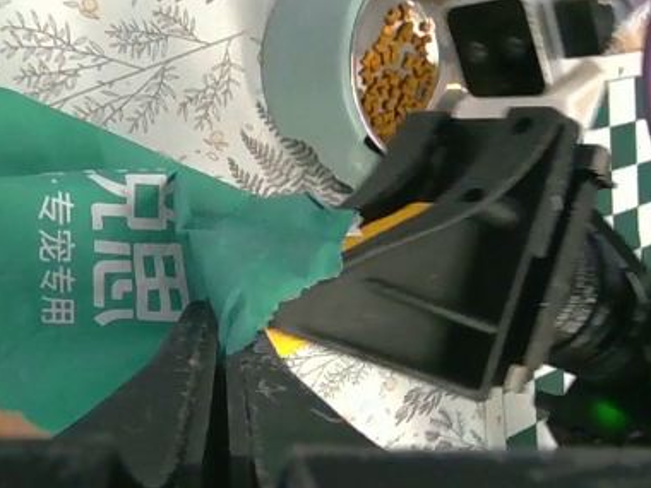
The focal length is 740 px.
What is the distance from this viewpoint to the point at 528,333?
257 millimetres

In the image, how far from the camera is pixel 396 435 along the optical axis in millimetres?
527

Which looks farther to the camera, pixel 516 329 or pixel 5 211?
pixel 516 329

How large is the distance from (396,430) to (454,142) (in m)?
0.29

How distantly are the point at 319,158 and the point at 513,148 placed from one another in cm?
19.0

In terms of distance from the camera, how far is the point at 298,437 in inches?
3.22

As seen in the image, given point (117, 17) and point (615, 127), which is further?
point (615, 127)

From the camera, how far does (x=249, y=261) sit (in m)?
0.14

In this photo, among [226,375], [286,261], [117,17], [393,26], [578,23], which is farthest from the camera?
[393,26]

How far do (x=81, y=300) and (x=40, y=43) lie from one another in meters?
0.24

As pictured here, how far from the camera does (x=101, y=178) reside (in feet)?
0.50

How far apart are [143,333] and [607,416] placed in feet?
0.86

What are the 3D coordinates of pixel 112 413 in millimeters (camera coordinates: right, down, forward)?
(-26, 20, 86)

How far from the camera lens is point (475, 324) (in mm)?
247

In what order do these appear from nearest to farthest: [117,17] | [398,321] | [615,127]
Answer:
1. [398,321]
2. [117,17]
3. [615,127]

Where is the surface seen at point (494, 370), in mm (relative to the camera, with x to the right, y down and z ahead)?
(54, 41, 251)

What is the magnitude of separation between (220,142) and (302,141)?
57 mm

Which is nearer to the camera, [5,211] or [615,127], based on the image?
[5,211]

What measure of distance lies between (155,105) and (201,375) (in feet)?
1.01

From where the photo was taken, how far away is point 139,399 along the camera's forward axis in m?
0.09

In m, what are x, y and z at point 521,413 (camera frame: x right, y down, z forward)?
(0.152, 0.133, 0.607)

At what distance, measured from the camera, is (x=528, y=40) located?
11.29 inches

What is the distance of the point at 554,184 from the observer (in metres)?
0.26
